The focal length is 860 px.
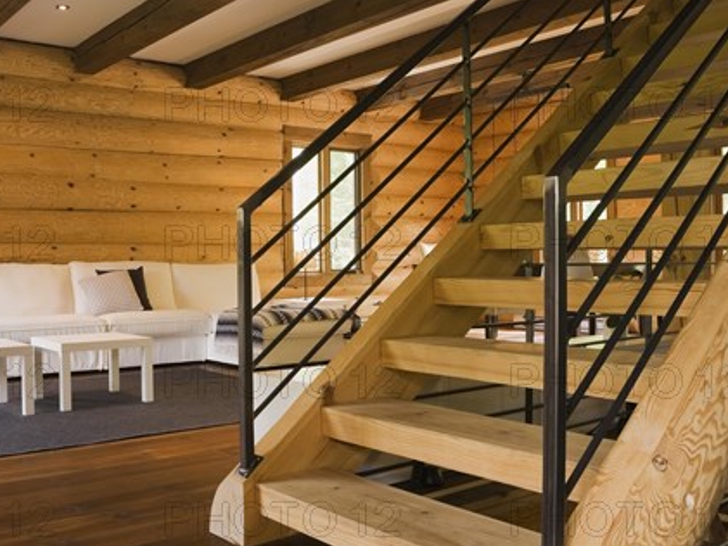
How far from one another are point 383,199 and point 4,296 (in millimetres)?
4369

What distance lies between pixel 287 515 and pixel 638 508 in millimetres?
992

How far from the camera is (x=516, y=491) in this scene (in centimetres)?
341

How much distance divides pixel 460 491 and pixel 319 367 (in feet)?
3.20

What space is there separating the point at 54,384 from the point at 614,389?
4.38 metres

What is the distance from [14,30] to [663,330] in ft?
19.5

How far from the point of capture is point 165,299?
23.4 feet

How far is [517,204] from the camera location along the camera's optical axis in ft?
10.7

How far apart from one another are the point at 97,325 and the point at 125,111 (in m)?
2.19

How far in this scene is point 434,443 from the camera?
2289 millimetres

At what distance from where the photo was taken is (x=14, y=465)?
3.45 meters

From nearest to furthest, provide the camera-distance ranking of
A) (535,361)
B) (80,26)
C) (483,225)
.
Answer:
(535,361), (483,225), (80,26)

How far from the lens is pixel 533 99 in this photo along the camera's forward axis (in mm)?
10187

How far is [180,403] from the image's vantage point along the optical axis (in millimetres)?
4906

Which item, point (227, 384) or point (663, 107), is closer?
point (663, 107)

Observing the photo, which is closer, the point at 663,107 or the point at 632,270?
the point at 663,107

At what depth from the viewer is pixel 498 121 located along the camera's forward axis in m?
10.8

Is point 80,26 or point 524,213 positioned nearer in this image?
point 524,213

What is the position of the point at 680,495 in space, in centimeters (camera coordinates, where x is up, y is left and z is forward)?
(-45, -65, 178)

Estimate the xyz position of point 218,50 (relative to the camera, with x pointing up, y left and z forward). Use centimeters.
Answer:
(184, 121, 716)

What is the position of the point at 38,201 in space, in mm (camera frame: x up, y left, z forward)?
(577, 2615, 6874)

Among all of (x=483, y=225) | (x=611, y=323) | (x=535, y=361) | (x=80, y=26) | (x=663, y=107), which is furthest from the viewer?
(x=80, y=26)

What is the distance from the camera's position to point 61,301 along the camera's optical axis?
6.59m
